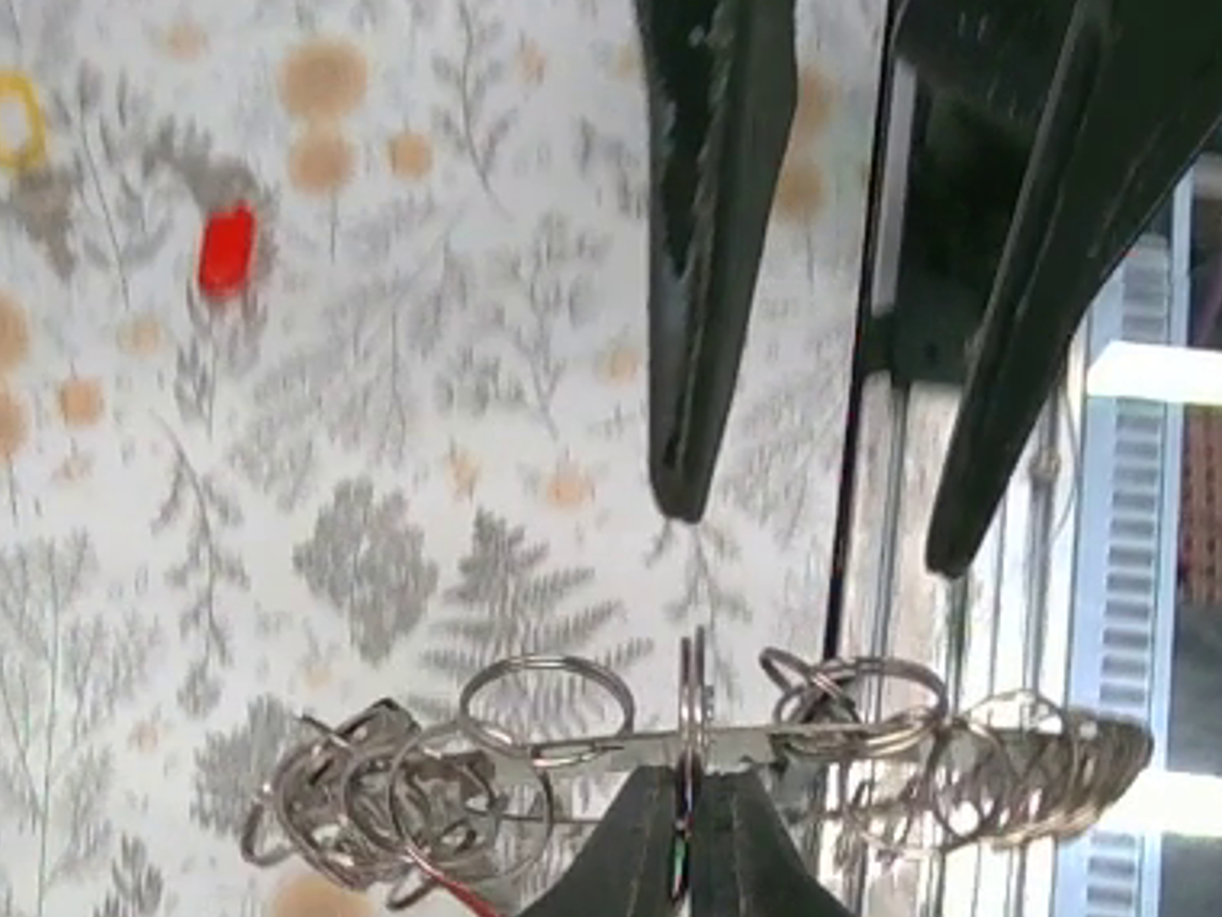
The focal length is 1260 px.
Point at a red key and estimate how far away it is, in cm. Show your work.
Location: (233, 230)
Edge pixels: (228, 210), (228, 297)
Size in the image = 297 - 210 = 87 px
Real size ~ 3.8 cm
Distance = focal length * real size / size in the image = 1260 * 3.8 / 87 = 55.0 cm
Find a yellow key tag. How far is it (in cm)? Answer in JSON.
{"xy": [17, 159], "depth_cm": 54.0}
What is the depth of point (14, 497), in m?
0.51
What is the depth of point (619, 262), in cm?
52.4
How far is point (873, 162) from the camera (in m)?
0.53
